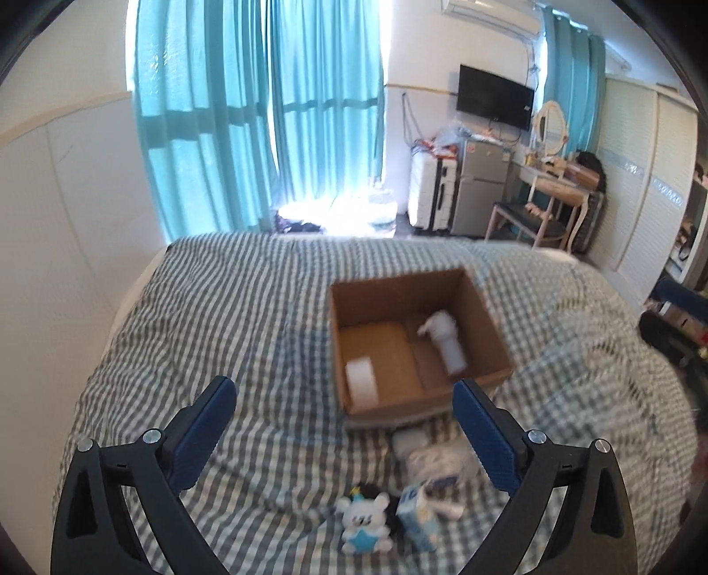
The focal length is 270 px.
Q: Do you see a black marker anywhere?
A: nope
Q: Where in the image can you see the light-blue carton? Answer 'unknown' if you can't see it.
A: [418, 515]
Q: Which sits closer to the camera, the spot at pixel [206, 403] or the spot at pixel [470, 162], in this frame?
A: spot at pixel [206, 403]
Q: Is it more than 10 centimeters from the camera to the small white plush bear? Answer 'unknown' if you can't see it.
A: yep
